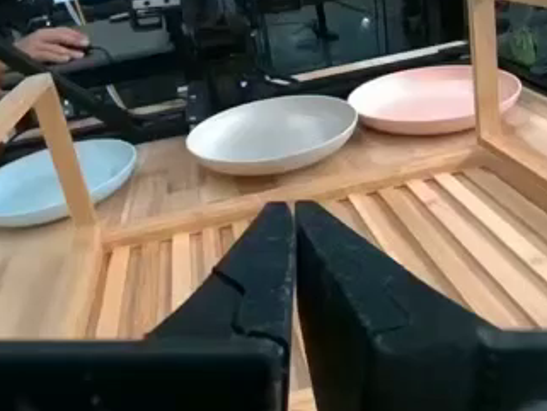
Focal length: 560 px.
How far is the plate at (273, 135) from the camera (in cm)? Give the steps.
Actual size ≈ 18.7 cm
Edge pixels: (191, 152), (357, 119)
Size in pixels = sqrt((357 - 191)^2 + (152 - 119)^2) = 169 px
Distance from the camera = focal length * actual size / size in pixels = 560 * 18.7 / 169 = 62.0 cm
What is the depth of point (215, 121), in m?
0.681
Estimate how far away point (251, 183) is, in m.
0.573
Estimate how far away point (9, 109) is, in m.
0.341
